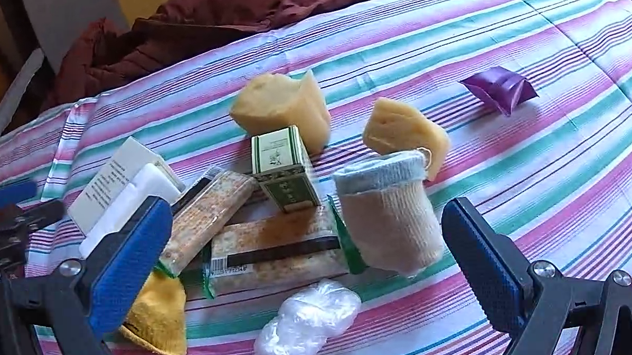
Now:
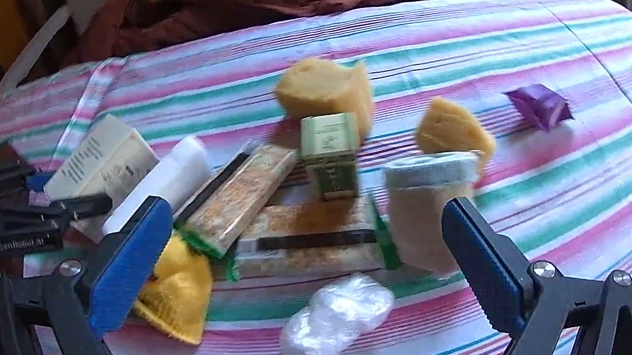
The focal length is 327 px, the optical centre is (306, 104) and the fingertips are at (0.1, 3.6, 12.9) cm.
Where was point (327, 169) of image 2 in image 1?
[279, 183]
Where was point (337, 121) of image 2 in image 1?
[282, 137]
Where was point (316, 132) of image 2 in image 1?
[262, 150]
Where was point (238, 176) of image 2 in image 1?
[197, 203]
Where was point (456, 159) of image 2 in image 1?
[401, 159]
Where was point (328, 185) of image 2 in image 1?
[285, 199]
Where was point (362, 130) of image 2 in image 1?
[317, 139]
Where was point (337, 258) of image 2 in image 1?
[303, 267]
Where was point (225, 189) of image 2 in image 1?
[183, 214]
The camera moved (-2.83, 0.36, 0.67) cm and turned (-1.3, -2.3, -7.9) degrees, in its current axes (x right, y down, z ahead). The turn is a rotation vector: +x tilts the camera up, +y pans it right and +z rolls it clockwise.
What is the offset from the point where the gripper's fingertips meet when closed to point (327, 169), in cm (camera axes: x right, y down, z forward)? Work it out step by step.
In image 1: (279, 183)
Lens distortion: small
Corrected for the turn = (279, 183) rotated by (1.3, 2.3, 7.9) degrees = (282, 171)
Parallax in x = 282 - 327 = -45 px
Pixels from centre = 282 - 306 = -24 px
Depth = (focal length × move right - pixels from centre × move ahead) / parallax = (327 × (-2.83) - (-24) × 0.67) / (-45) = (-925.41 - (-16.08)) / (-45) = -909.33 / (-45) = 20.2 cm
Right of the camera = (x - centre x) × depth / focal length = (327 - 306) × 20.2 / 327 = 1.3 cm
Down from the camera = (y - centre y) × depth / focal length = (169 - 104) × 20.2 / 327 = 4.0 cm
Offset = (right, down, depth) - fingertips = (1.3, 4.0, 20.2) - (0.1, 3.6, 12.9) = (1.2, 0.4, 7.3) cm
Would closing now pinch that exact spot? no
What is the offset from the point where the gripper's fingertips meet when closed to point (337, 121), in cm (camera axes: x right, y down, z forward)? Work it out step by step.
In image 1: (282, 137)
Lens distortion: small
Corrected for the turn = (282, 137) rotated by (1.3, 2.3, 7.9) degrees = (291, 127)
Parallax in x = 291 - 337 = -46 px
Pixels from centre = 291 - 306 = -15 px
Depth = (focal length × move right - pixels from centre × move ahead) / parallax = (327 × (-2.83) - (-15) × 0.67) / (-46) = (-925.41 - (-10.05)) / (-46) = -915.36 / (-46) = 19.9 cm
Right of the camera = (x - centre x) × depth / focal length = (337 - 306) × 19.9 / 327 = 1.9 cm
Down from the camera = (y - centre y) × depth / focal length = (121 - 104) × 19.9 / 327 = 1.0 cm
Offset = (right, down, depth) - fingertips = (1.9, 1.0, 19.9) - (0.1, 3.6, 12.9) = (1.8, -2.6, 7.0) cm
Would closing now pinch that exact spot? no
